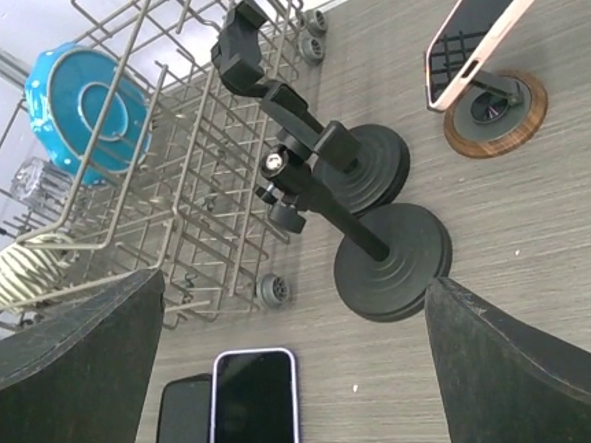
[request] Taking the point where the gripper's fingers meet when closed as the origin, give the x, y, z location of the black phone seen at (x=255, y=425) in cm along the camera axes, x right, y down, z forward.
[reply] (-3.9, 16.1, 33.4)
